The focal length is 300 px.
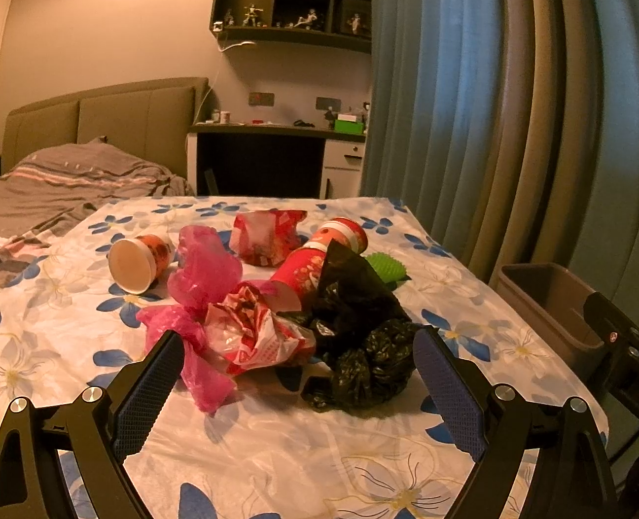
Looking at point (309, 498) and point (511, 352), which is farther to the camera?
point (511, 352)

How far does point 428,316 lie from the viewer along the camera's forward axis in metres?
0.38

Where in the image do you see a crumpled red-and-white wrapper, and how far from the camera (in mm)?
[254, 332], 222 mm

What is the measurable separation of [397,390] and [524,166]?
50.8 cm

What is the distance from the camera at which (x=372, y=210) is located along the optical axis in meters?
0.74

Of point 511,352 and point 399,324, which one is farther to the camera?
point 511,352

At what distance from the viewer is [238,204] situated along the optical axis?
27.47 inches

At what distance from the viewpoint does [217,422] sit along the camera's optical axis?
203 millimetres

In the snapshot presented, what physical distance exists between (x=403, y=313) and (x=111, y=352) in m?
0.28

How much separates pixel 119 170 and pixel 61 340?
59.20 inches

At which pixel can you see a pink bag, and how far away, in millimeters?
(199, 283), 255 millimeters

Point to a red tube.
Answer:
[318,263]

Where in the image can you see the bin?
[550, 307]

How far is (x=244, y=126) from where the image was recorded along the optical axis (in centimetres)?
138.7

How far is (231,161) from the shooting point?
1.67m

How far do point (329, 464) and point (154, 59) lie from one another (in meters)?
2.29

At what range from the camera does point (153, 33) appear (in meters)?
1.38

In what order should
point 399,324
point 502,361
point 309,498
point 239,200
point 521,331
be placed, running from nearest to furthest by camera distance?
point 309,498 < point 399,324 < point 502,361 < point 521,331 < point 239,200

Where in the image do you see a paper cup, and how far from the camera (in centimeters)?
(135, 263), 31.9 centimeters

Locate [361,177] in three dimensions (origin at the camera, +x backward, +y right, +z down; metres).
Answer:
(-1.548, 0.225, -0.436)

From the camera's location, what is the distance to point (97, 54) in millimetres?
1324

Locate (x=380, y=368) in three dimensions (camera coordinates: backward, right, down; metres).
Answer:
(-0.225, 0.049, 0.086)

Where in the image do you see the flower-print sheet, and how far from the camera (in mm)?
[293, 470], 175 mm
